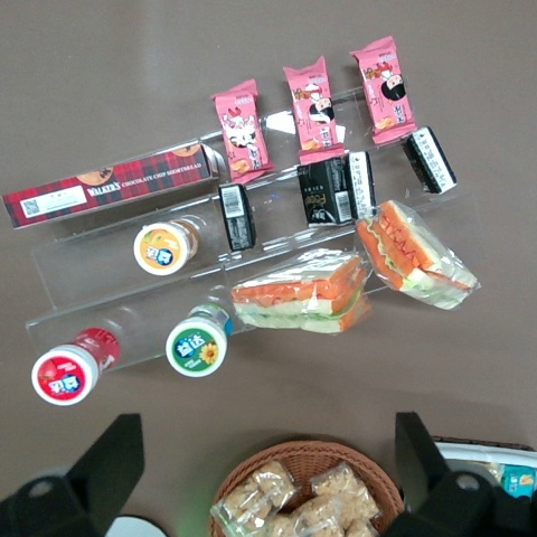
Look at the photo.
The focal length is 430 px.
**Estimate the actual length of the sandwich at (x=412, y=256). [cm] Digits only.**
13.7

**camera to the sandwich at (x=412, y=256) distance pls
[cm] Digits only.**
38.6

